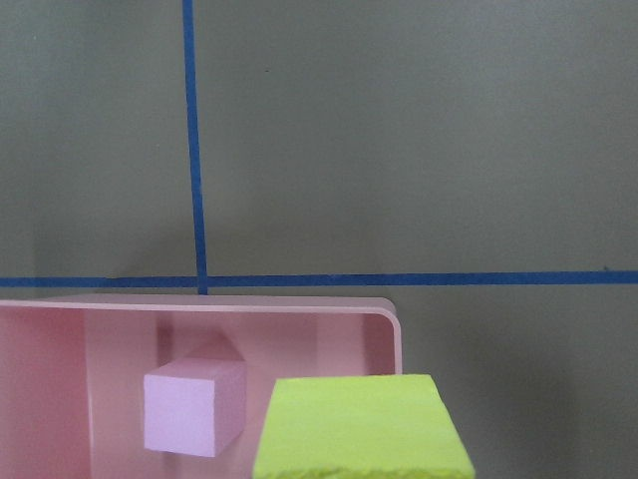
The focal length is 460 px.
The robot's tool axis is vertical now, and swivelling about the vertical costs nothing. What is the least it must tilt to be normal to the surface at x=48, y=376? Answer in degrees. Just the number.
85
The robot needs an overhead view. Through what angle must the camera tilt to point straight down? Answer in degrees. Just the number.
13
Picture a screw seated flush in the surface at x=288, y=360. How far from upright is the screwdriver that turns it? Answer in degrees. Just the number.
2
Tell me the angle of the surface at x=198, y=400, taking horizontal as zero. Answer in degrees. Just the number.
0
